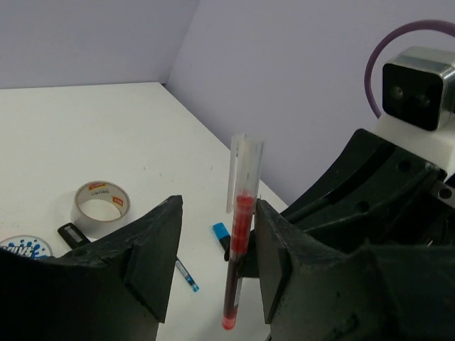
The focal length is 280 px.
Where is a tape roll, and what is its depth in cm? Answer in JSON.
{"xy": [104, 191], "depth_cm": 48.3}
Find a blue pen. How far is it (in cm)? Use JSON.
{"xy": [196, 288], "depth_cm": 46.3}
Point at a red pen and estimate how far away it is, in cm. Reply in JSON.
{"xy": [245, 149], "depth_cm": 12.9}
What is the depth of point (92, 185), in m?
0.46
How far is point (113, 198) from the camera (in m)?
0.49
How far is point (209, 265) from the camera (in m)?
0.51
